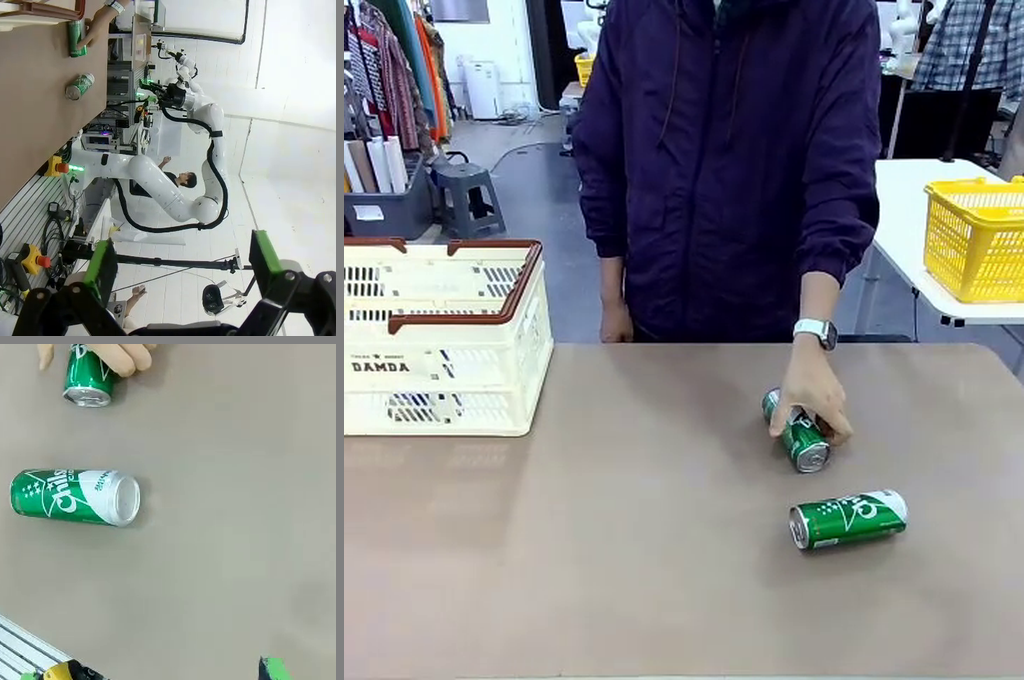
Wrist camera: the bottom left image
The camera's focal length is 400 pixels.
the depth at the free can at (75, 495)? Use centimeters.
35.9 cm, roughly.
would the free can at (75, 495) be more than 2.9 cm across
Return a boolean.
True
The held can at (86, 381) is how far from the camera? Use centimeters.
36.2 cm.
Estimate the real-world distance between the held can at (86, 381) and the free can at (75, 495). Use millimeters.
roughly 116 mm
